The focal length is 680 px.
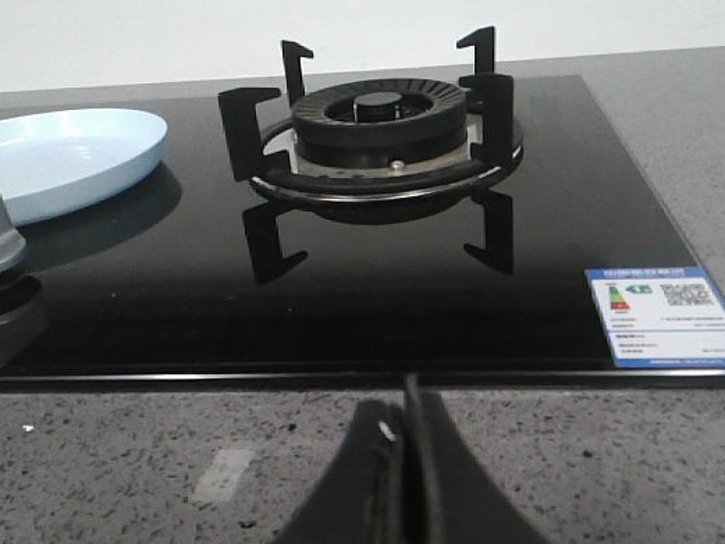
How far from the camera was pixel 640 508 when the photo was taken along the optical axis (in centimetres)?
18.4

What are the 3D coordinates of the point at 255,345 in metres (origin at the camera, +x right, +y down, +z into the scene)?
(-0.040, 0.028, 0.261)

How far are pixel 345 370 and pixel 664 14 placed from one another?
580 millimetres

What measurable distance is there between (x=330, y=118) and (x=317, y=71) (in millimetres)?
287

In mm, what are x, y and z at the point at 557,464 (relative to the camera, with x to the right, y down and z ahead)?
(57, 56, 201)

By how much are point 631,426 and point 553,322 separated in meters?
0.052

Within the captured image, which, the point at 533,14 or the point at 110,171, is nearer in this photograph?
the point at 110,171

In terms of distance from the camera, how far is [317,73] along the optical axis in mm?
711

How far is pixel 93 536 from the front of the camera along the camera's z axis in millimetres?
196

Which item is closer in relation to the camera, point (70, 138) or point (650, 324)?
point (650, 324)

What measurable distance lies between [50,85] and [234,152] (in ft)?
1.525

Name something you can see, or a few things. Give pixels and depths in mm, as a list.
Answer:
- blue label (667, 312): 251 mm

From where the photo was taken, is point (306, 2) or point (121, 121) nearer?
point (121, 121)

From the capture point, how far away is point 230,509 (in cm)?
19.9

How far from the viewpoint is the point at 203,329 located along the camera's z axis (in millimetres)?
275

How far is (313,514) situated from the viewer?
8.0 cm

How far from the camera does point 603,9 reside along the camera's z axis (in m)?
0.655

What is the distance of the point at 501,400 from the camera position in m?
0.228
